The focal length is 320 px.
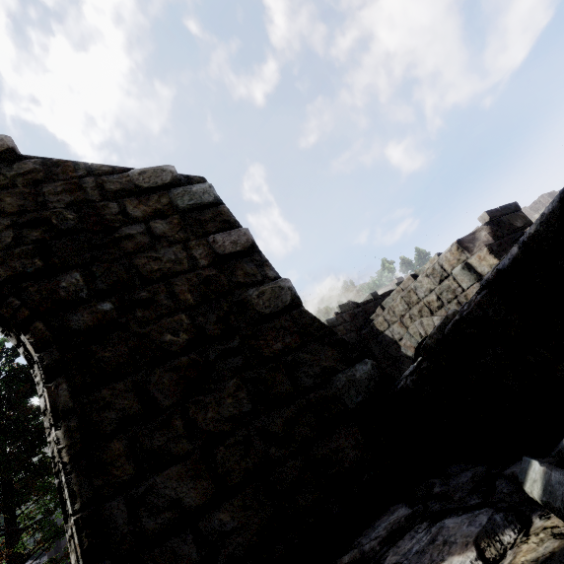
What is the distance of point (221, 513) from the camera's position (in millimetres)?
2666

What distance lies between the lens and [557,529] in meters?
1.40

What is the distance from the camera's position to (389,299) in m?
9.62

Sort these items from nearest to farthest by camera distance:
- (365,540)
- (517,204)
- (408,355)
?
(365,540), (517,204), (408,355)

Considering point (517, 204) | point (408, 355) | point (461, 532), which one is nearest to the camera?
point (461, 532)

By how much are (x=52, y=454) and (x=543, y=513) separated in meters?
3.72

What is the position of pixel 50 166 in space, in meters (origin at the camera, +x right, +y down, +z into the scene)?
(-3.06, -1.52, 4.36)

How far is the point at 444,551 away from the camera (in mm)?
1731

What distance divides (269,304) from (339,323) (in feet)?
25.7

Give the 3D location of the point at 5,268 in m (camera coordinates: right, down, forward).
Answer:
(-2.94, -0.13, 3.47)

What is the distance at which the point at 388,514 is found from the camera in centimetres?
267

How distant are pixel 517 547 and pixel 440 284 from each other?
7096 millimetres

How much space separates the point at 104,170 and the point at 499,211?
803cm

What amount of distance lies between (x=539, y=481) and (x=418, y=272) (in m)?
7.60

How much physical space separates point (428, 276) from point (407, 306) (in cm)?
127

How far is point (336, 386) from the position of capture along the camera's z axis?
346 cm

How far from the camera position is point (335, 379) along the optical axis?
349 cm

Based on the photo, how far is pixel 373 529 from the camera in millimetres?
2542

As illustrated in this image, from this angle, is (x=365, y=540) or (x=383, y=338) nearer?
(x=365, y=540)

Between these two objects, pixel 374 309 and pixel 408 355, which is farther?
pixel 374 309

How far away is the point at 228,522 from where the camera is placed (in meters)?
2.64

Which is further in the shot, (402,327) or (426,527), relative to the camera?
(402,327)

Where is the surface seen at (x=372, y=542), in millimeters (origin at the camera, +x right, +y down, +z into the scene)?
(700, 2021, 2334)
